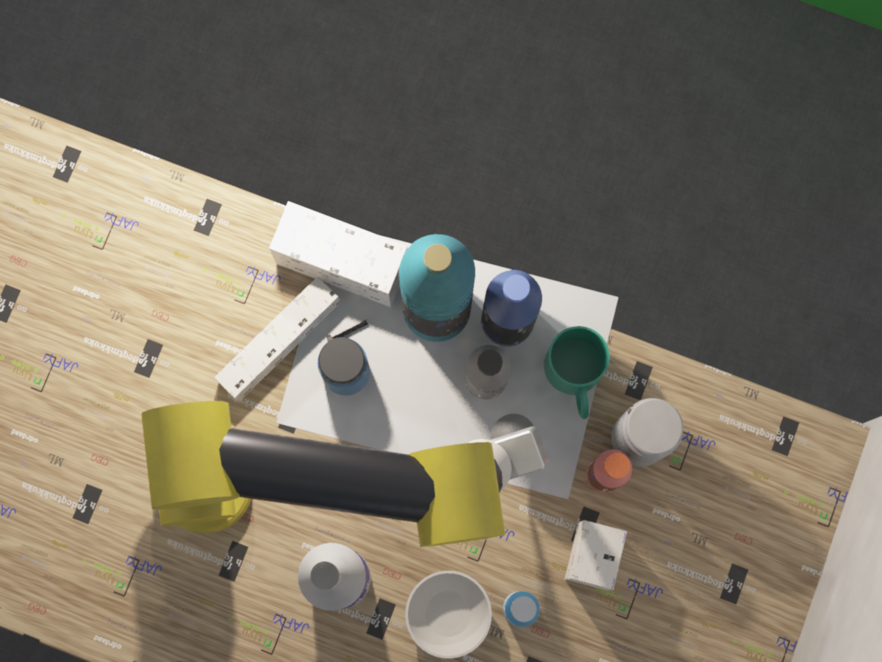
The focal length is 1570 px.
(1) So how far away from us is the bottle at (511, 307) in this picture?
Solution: about 1.84 m
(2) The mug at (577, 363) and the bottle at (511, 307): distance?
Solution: about 0.21 m
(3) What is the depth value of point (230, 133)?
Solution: about 2.98 m
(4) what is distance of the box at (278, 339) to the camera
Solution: about 1.98 m
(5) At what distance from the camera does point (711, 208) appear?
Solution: about 2.97 m
